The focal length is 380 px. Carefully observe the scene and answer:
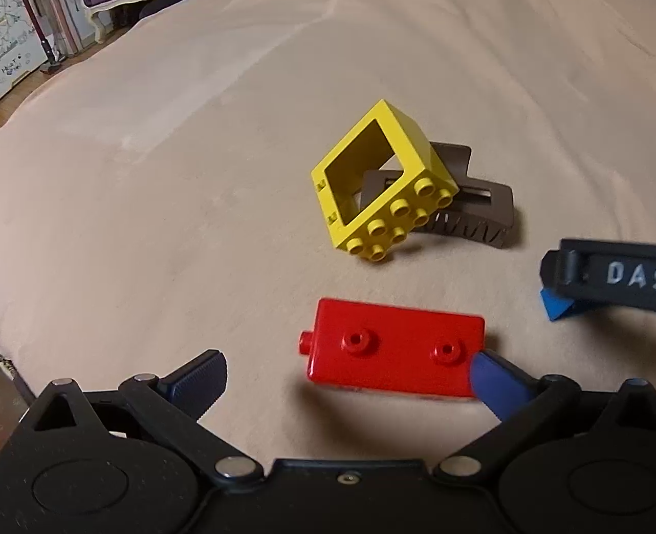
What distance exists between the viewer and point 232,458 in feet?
0.21

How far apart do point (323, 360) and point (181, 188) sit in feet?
0.60

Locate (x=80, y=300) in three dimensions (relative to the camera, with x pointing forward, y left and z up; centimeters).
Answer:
(24.0, 18.4, -2.4)

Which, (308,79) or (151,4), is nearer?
(308,79)

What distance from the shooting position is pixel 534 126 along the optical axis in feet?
0.84

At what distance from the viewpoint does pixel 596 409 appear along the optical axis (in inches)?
2.92

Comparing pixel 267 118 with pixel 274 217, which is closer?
pixel 274 217

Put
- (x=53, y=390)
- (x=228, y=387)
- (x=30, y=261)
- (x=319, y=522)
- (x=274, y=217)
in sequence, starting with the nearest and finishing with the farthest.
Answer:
(x=319, y=522), (x=53, y=390), (x=228, y=387), (x=274, y=217), (x=30, y=261)

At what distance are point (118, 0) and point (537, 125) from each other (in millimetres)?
2132

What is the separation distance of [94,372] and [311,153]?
216 mm

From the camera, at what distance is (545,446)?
0.06m

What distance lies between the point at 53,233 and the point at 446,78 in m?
0.38

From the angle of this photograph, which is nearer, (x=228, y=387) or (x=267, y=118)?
(x=228, y=387)

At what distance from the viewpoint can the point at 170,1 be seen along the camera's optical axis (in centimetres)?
103.7

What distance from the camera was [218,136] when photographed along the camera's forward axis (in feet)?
0.98

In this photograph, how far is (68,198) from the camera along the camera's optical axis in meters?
0.30

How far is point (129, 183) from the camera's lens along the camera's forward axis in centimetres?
28.8

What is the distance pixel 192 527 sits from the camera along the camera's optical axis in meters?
0.04

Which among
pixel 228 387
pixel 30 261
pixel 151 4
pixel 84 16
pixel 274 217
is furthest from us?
pixel 84 16

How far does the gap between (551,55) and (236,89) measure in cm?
35.3

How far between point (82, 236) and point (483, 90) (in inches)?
14.18

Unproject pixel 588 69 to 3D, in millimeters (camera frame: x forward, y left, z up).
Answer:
(331, -305, 235)

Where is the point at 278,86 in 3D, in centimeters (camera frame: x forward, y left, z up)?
(32.8, 4.8, 16.8)
